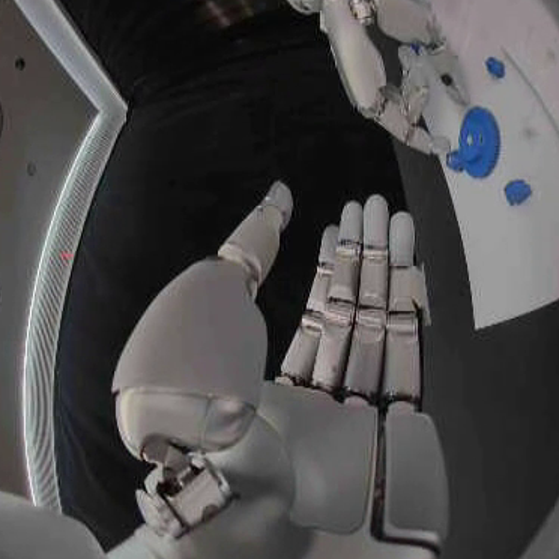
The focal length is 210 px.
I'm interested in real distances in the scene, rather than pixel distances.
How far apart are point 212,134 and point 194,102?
36.9 centimetres

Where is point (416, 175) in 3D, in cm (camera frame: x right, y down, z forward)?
(27.5, -16.2, 33.3)

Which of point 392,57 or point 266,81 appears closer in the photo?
point 392,57

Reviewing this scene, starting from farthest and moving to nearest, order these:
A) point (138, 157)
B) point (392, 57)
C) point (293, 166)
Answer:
point (138, 157) > point (293, 166) > point (392, 57)

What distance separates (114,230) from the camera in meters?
0.854

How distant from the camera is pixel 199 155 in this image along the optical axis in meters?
0.845

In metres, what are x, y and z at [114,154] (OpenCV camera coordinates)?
(-1.215, -0.733, 1.092)

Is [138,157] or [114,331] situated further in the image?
[138,157]

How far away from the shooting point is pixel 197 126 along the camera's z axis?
35.99 inches

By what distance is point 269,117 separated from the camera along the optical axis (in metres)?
0.804

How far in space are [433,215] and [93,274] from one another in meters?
1.361

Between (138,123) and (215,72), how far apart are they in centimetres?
64.8

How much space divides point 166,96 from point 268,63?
2.610 feet

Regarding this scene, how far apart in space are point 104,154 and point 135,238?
853 mm

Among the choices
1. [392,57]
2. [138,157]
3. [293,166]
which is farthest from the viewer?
[138,157]

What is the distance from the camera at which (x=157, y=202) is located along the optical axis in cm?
82.7

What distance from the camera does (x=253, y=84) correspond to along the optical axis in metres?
0.910

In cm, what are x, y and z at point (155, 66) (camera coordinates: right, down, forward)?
(-90.7, -125.1, 100.3)

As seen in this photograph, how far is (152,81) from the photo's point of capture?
109.7 centimetres

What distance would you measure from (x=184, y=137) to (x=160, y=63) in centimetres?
74.2

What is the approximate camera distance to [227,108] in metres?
0.896

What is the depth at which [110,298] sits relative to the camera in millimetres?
751

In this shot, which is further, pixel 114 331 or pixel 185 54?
pixel 185 54
